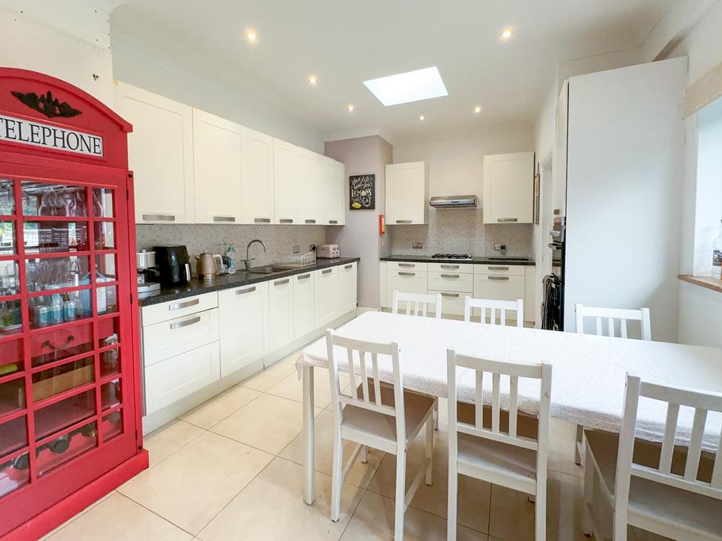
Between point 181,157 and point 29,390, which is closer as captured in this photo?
point 29,390

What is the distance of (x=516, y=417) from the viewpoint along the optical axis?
115 centimetres

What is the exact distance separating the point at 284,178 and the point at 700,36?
3.21 m

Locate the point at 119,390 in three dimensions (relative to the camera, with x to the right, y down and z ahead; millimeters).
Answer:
(-1301, 643, 1785)

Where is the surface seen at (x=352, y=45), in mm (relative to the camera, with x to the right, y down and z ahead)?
(-74, -1736, 2658)

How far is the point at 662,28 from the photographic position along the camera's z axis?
93.1 inches

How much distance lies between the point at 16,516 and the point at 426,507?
177 centimetres

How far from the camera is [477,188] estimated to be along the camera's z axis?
16.7 ft

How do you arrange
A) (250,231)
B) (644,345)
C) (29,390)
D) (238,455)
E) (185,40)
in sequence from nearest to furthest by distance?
(29,390) < (644,345) < (238,455) < (185,40) < (250,231)

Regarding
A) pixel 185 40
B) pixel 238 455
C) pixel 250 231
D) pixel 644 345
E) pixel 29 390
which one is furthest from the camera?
pixel 250 231

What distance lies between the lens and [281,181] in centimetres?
366

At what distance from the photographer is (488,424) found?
1561mm

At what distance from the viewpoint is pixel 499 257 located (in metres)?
4.99

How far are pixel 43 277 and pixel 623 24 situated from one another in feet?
12.6

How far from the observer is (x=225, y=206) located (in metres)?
2.91

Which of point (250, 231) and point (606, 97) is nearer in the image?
point (606, 97)

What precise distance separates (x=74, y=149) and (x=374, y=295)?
3961 mm

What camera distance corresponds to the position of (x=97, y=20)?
1902 mm

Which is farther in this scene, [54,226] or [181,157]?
[181,157]

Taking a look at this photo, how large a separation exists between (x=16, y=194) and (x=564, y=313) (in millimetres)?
3118

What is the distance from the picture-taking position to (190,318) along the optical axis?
92.7 inches

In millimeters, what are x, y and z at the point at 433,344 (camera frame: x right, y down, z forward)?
(348, 361, 1709)

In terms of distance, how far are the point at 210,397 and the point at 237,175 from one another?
1.89 metres
